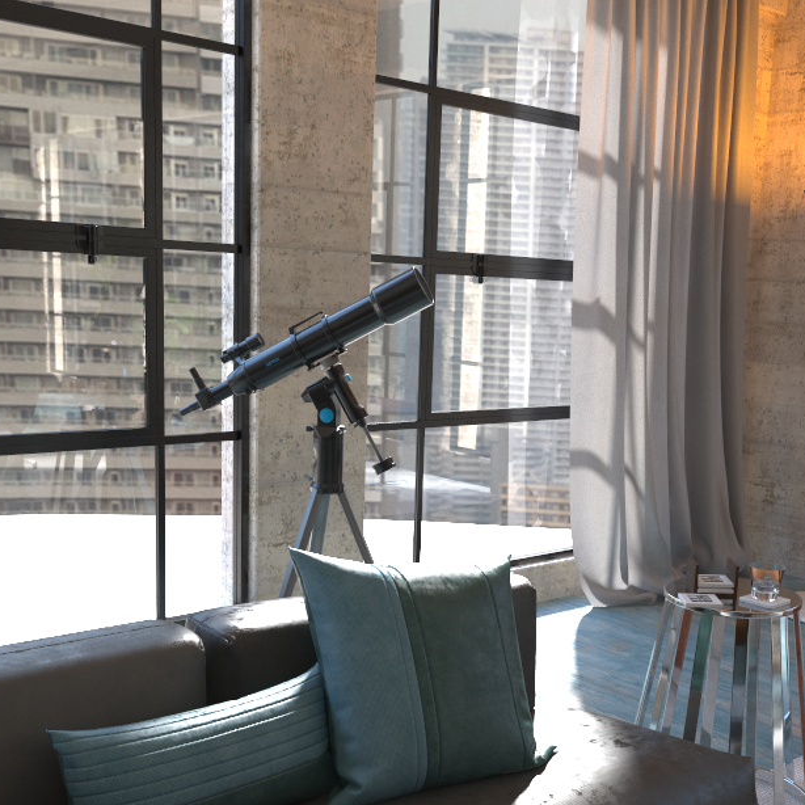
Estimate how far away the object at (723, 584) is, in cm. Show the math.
Endpoints: (676, 598), (791, 599)
Physical size: about 29.5 cm
Size in pixels = sqrt((791 - 676)^2 + (599 - 598)^2) = 115 px
Focal length: about 1160 px
Distance from the camera = focal length * physical size / size in pixels = 1160 * 29.5 / 115 = 297.6 cm
